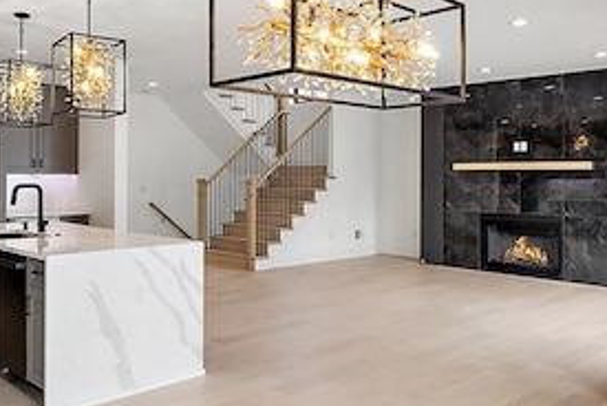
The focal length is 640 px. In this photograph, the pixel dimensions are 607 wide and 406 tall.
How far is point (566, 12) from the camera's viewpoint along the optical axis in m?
5.41

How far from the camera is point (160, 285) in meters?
4.15

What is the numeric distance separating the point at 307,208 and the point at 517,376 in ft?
18.5

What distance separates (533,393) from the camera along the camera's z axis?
4.15 m

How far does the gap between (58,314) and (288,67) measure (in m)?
2.39

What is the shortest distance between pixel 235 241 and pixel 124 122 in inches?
118

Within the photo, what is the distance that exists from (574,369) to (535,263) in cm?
439

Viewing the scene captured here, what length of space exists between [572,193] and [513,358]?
425 cm

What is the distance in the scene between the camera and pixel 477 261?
9.43 metres

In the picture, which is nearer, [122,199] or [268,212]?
[122,199]

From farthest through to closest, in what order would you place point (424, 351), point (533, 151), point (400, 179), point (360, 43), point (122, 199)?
point (400, 179) → point (533, 151) → point (122, 199) → point (424, 351) → point (360, 43)

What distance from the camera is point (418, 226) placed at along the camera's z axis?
10.6m

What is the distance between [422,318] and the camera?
6.22 meters

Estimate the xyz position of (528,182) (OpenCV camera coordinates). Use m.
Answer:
(3.01, -0.30, 8.91)

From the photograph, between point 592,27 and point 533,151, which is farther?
point 533,151

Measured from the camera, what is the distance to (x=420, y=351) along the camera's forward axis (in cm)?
506

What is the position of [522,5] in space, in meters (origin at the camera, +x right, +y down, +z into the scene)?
(1.72, -1.58, 5.18)

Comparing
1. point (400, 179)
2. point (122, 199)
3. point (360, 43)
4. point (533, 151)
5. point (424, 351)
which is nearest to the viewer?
point (360, 43)

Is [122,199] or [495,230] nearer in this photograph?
[122,199]

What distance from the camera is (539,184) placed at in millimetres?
8813

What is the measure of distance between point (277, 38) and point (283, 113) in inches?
340

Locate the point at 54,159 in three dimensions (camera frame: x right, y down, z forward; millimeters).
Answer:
(-3081, -538, 7645)

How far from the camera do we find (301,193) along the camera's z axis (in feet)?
33.6
